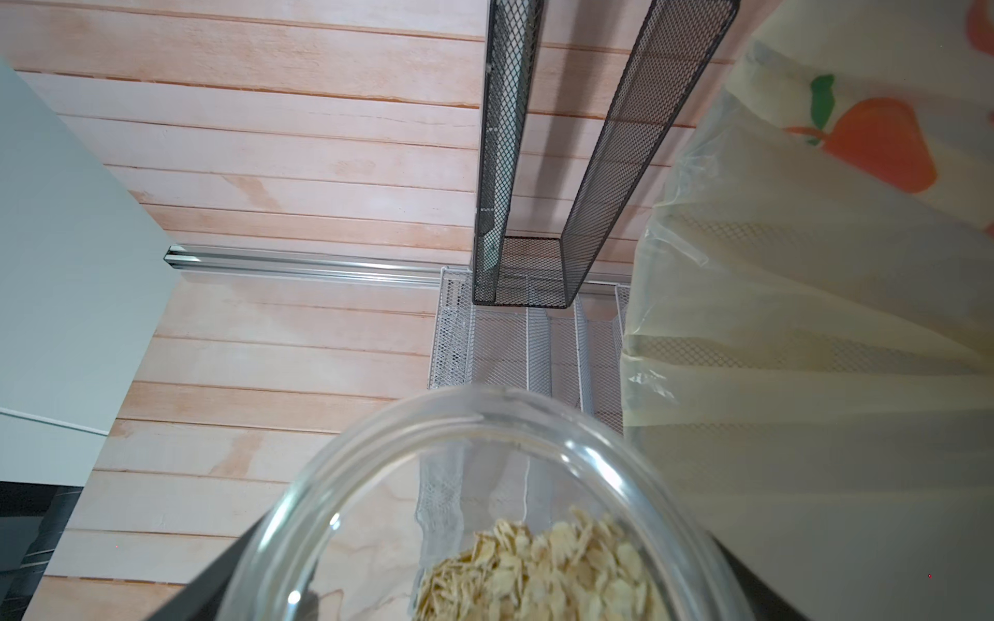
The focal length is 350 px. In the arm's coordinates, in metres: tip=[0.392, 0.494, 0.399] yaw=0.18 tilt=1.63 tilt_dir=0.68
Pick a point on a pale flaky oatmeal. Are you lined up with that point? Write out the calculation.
Pale flaky oatmeal: at (571, 572)
Spot straight below the gripper: (479, 504)
Error right in the picture ≈ -0.013 m, ignoring height (the point only appears right of the landing spot because of the viewpoint)
Error up in the picture ≈ -0.033 m
Picture right, in the arm's axes = (cos(yaw), sin(yaw)) = (cos(0.18), sin(0.18)) = (0.984, 0.179)
Picture up, in the arm's axes = (-sin(yaw), cos(yaw)) = (-0.179, 0.984)
Move = error right × picture right + error up × picture up = -0.013 × (0.984, 0.179) + (-0.033) × (-0.179, 0.984) = (-0.007, -0.035) m
Goal = tip + move = (0.392, 0.494) + (-0.007, -0.035) = (0.385, 0.459) m
Length of the move = √((-0.007)² + (-0.035)²) = 0.036 m
Lined up (within 0.02 m)? 0.036 ≥ 0.02, so no
